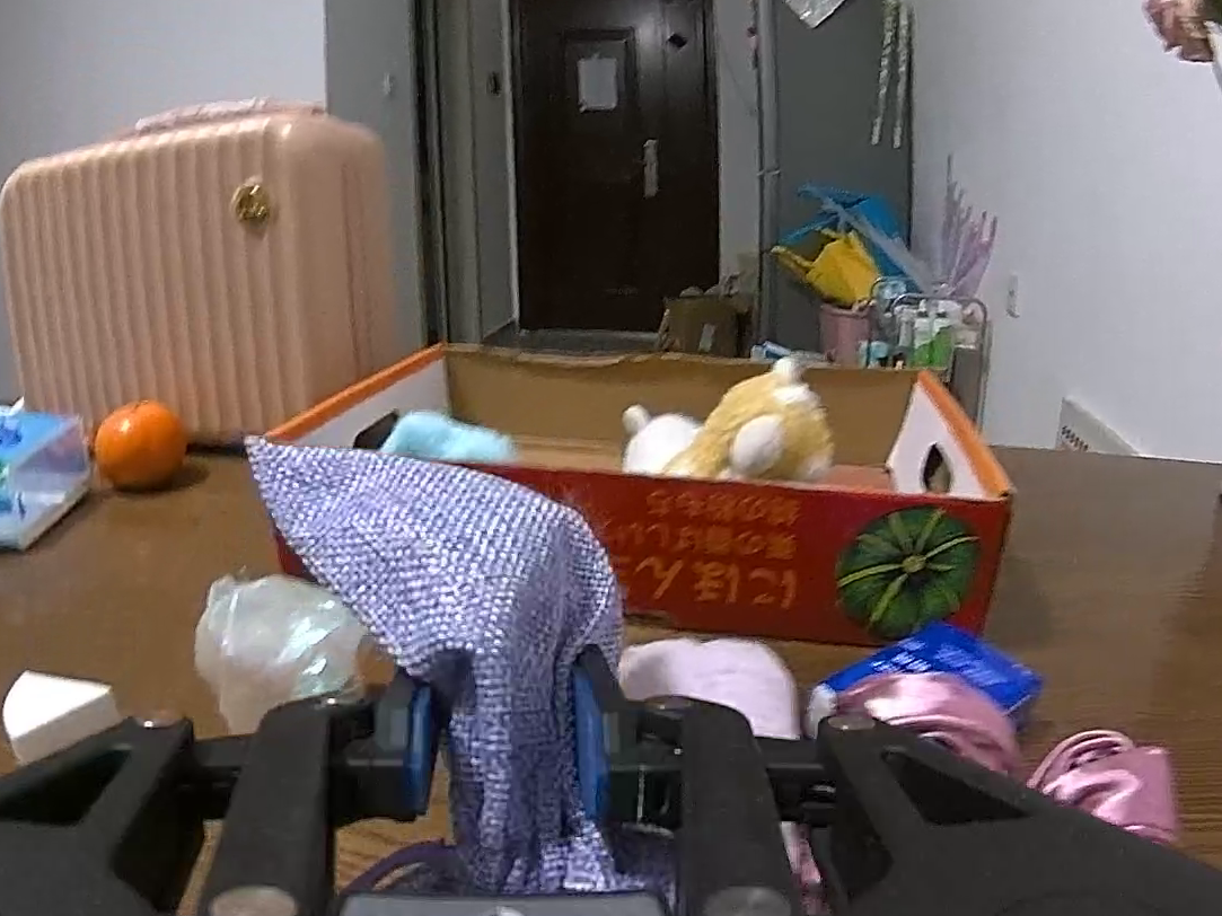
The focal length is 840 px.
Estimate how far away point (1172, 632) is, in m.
0.297
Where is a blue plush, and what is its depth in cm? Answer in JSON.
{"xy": [423, 432], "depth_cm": 35.5}
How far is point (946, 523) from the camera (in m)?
0.289
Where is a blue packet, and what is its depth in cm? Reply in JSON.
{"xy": [938, 646], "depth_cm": 26.7}
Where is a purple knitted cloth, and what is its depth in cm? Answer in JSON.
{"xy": [480, 580], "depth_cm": 12.0}
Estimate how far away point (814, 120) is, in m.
2.625
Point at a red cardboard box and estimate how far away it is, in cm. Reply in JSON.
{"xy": [887, 545], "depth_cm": 29.9}
